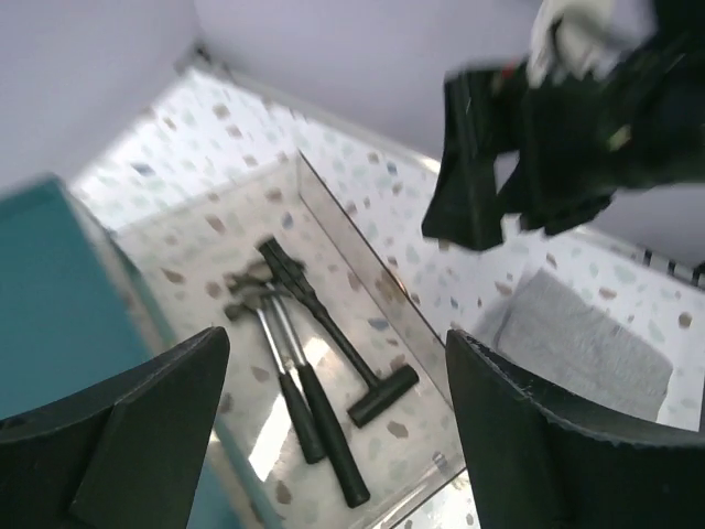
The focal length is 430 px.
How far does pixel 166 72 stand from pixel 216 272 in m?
0.318

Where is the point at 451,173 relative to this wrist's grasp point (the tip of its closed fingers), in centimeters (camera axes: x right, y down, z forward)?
(6.4, -8.2, 11.3)

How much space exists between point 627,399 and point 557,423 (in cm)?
39.0

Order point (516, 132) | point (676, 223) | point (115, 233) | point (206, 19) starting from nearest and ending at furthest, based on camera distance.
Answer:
1. point (516, 132)
2. point (115, 233)
3. point (676, 223)
4. point (206, 19)

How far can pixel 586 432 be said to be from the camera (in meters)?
0.066

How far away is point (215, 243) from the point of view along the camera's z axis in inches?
18.18

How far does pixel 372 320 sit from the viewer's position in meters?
0.439

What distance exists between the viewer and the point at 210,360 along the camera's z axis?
0.131 m

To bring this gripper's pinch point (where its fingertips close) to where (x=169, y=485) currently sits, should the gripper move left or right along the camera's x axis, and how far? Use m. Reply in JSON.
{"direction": "left", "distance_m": 0.037}

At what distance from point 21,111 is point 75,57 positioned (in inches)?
3.23

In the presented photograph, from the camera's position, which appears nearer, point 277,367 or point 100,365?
point 100,365

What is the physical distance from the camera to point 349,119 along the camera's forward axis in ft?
1.914

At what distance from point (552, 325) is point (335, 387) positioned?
0.218 metres

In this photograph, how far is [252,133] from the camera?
53.1 centimetres

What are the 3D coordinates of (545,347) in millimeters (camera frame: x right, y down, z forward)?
(176, 75, 405)

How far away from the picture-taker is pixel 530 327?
1.350ft

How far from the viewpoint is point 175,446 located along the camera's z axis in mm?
105

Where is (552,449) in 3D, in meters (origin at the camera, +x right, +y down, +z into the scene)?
(0.032, 0.030, 0.070)

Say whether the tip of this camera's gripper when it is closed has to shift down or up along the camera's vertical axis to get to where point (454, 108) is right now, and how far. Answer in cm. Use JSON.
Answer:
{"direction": "up", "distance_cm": 11.0}

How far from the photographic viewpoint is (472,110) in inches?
8.61

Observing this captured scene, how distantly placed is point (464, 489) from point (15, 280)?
1.230 ft

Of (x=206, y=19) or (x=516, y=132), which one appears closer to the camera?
(x=516, y=132)

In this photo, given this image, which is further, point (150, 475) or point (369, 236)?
point (369, 236)

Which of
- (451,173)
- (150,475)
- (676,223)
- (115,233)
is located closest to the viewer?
(150,475)

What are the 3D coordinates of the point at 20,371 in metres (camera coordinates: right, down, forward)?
(-0.191, 0.058, 0.239)

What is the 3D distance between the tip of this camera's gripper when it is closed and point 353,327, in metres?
0.287
